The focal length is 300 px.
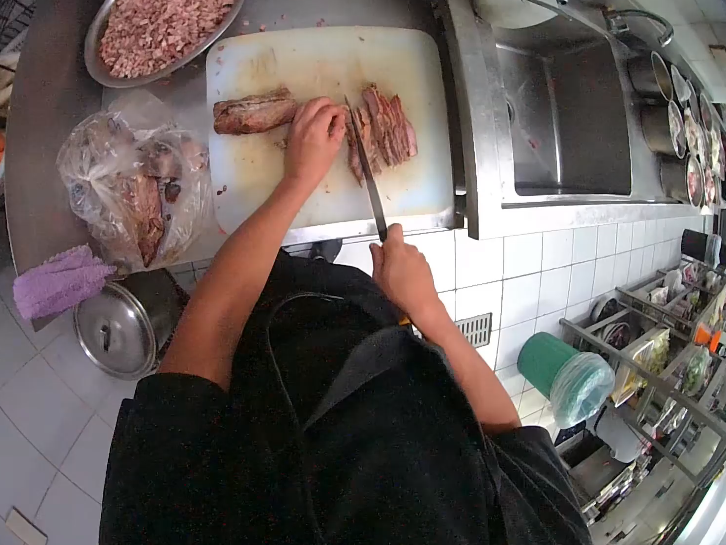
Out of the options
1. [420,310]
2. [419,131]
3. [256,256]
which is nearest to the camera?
[256,256]

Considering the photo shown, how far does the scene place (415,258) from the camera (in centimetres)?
41.5

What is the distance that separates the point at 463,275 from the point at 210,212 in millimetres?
1262

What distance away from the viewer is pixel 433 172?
49.3 centimetres

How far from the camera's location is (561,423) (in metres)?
1.225

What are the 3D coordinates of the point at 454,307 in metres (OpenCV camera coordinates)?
(0.467, 0.180, 1.494)

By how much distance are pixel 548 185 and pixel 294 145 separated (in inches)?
32.43

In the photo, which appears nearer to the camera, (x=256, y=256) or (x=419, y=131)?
(x=256, y=256)

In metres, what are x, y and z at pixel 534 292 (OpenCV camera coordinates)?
(1.023, 0.117, 1.598)

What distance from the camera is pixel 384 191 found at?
1.554ft

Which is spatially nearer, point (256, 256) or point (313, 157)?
point (256, 256)

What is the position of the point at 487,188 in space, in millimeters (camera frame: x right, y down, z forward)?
(202, -136, 449)

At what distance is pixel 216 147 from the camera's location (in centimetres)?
40.2

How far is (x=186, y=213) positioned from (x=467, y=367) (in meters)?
0.446

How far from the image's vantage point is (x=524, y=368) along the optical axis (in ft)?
5.767

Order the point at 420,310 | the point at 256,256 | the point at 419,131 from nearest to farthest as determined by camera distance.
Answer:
the point at 256,256 → the point at 420,310 → the point at 419,131

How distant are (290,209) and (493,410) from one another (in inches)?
14.56

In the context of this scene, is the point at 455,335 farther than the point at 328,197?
No

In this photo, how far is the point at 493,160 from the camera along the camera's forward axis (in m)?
0.438

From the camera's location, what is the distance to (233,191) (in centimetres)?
42.8

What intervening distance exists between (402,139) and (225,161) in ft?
0.915

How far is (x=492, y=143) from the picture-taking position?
0.430 m

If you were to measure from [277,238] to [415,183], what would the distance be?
0.254m
